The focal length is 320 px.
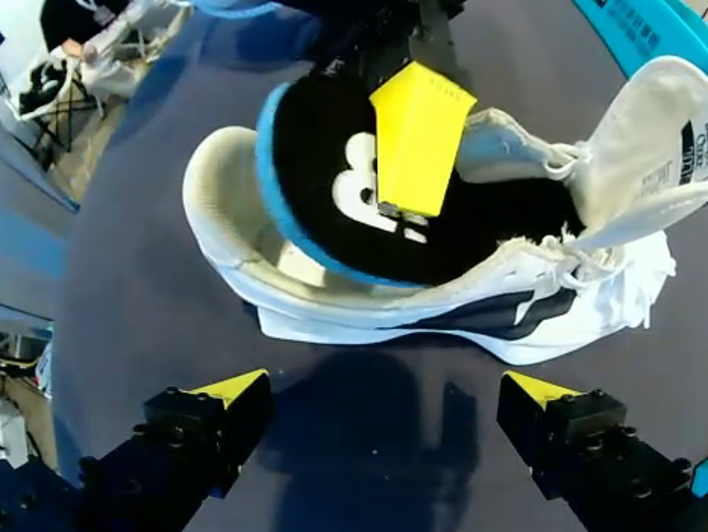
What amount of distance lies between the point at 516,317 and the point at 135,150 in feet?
1.135

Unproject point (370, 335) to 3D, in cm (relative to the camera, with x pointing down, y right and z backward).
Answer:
(3.9, 0.9, -17.6)

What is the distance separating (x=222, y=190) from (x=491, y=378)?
0.591 feet

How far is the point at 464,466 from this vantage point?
0.163 metres

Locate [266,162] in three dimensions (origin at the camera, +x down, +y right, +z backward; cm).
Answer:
(-2.5, -2.2, -7.4)

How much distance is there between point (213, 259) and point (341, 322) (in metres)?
0.054

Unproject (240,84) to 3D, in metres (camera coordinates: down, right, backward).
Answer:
(-0.176, -0.116, -0.263)

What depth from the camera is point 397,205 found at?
85mm

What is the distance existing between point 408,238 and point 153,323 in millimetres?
202

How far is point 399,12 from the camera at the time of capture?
86 millimetres

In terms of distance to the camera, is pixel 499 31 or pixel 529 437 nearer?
pixel 529 437

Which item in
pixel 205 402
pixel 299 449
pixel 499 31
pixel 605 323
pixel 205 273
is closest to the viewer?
pixel 205 402

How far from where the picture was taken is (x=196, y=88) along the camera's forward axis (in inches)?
10.54

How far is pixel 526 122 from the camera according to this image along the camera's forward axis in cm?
23.4

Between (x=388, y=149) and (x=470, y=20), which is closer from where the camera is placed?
(x=388, y=149)

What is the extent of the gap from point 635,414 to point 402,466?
191mm

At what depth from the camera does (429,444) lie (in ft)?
0.556

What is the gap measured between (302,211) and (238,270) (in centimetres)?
4.5

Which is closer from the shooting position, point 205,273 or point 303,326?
point 303,326

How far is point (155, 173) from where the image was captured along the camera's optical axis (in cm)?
23.8

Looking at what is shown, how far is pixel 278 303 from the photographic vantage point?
122 millimetres

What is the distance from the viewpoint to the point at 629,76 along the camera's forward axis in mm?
252

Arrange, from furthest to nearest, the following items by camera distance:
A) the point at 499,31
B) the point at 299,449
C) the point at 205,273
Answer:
the point at 499,31 > the point at 205,273 > the point at 299,449
